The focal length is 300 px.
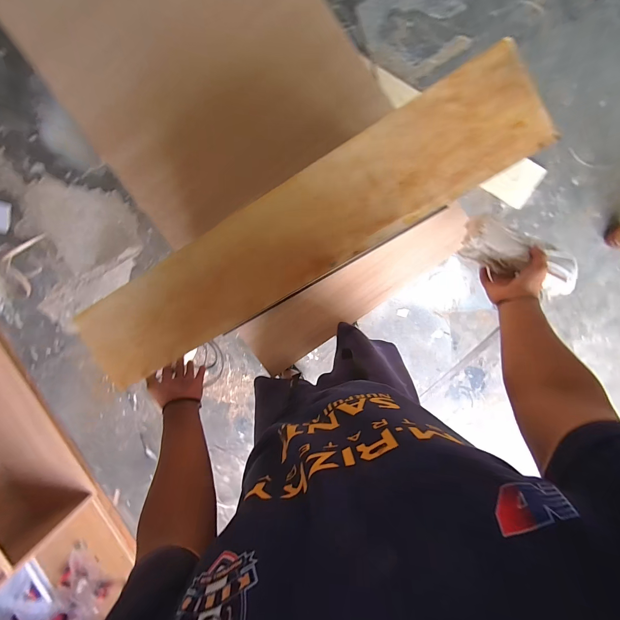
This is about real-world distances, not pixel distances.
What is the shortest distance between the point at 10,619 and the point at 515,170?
3.181 meters

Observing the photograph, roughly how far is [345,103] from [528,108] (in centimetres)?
54.0

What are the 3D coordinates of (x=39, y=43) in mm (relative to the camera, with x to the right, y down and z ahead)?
(-796, -786, 875)

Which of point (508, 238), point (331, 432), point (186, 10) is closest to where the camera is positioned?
point (331, 432)

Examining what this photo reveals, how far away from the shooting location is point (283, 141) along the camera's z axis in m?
0.813

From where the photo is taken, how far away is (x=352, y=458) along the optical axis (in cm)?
25.7

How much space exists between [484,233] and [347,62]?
58.6cm

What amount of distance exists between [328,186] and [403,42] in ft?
3.900

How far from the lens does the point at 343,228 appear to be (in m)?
0.400

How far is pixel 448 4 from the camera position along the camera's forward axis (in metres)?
1.110

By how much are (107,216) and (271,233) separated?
1.339 meters

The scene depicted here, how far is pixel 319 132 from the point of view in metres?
0.803

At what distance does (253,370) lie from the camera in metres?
1.406

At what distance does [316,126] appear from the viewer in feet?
2.620

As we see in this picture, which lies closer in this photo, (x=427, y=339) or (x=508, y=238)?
(x=508, y=238)

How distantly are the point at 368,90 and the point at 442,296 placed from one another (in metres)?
0.821

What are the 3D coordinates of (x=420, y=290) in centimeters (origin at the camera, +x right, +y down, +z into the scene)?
(47.2, -8.3, 126.6)

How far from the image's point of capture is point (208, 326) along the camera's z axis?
17.29 inches

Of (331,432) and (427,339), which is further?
(427,339)

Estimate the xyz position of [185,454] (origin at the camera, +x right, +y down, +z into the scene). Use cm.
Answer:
(-19.0, 22.1, 45.4)

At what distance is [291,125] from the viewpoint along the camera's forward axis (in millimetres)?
800

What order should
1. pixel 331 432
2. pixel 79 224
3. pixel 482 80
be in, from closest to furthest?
pixel 331 432
pixel 482 80
pixel 79 224

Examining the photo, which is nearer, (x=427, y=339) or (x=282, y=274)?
(x=282, y=274)
